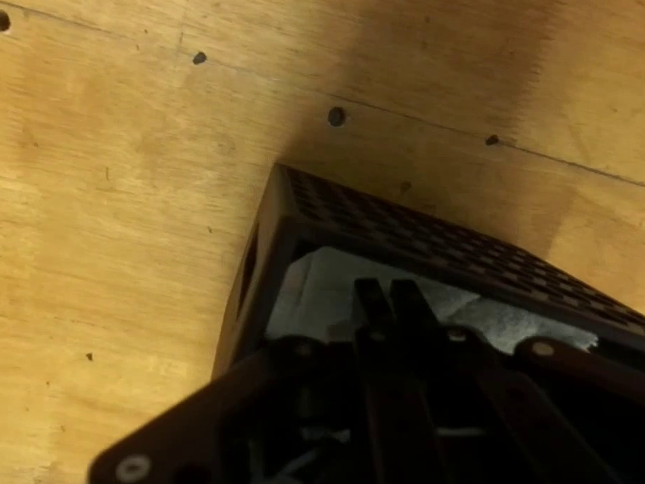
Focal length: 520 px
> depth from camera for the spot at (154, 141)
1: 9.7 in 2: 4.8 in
1
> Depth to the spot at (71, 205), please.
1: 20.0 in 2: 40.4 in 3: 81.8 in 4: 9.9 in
4
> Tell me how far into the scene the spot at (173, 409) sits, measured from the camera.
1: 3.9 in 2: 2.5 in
1
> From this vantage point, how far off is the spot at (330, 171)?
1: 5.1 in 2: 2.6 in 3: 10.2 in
3
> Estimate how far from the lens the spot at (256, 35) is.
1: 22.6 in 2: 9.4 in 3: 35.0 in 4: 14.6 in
2
